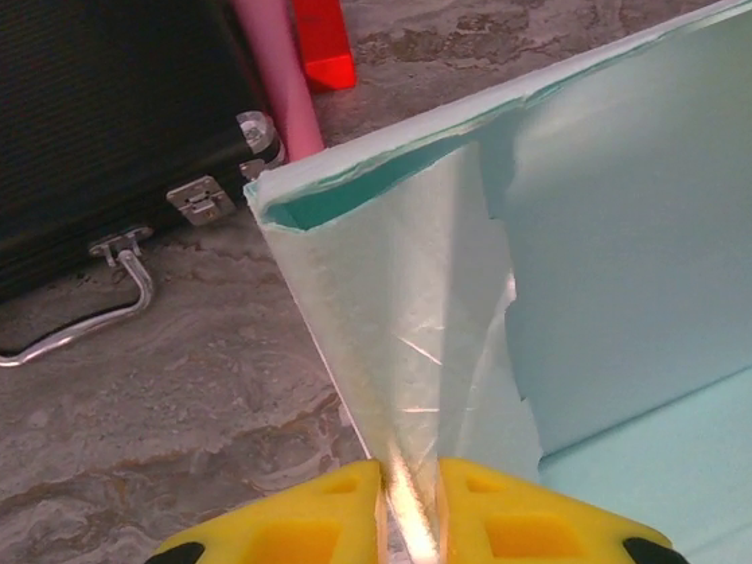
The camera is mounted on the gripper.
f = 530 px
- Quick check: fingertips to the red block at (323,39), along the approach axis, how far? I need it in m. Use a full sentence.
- Only counting the approach direction, the red block at (323,39) is forward of the fingertip plane by 0.291 m.
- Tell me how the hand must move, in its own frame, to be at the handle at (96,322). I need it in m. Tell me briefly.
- Move 0.179 m left, 0.074 m down and 0.192 m forward.
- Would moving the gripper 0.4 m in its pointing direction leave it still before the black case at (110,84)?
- No.
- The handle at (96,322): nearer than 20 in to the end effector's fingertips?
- Yes.
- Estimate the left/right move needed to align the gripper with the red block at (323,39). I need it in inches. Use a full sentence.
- To line the gripper up with the red block at (323,39), it needs to move 2.1 in left.
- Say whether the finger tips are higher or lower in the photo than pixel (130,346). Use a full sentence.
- In the photo, the finger tips appear lower than pixel (130,346).
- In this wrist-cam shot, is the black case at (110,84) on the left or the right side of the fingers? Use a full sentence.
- For alignment with the black case at (110,84), the direction of travel is left.
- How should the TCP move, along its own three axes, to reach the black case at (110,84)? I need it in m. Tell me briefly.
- Go 0.161 m left, 0.051 m up and 0.230 m forward.
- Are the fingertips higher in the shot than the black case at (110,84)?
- No.
